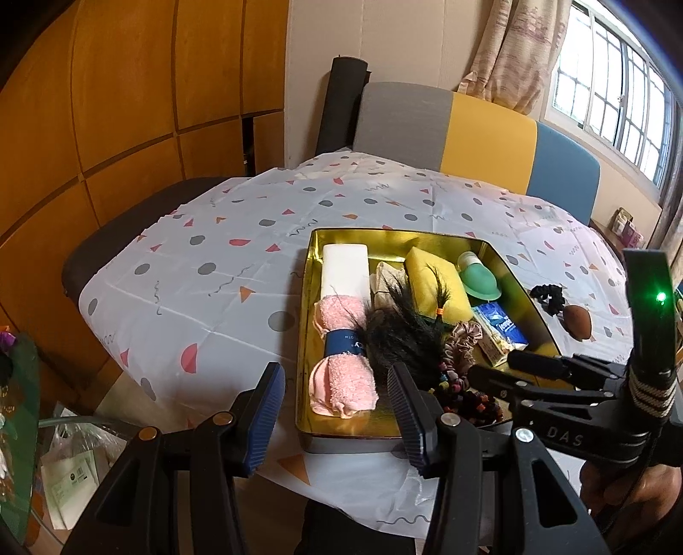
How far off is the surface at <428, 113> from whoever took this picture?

80.4 centimetres

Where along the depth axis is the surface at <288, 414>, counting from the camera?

21.7 centimetres

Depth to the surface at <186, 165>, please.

76.4 centimetres

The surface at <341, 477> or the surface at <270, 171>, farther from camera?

the surface at <270, 171>

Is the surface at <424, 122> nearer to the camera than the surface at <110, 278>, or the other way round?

the surface at <110, 278>

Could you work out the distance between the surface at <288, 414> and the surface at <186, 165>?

95.3 centimetres

